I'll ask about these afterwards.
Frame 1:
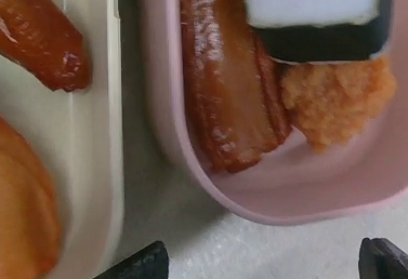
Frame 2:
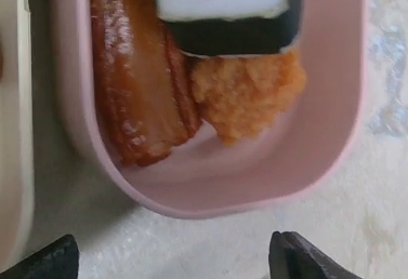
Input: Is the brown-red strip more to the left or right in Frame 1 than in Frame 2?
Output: right
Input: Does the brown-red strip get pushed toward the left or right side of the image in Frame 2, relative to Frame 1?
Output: left
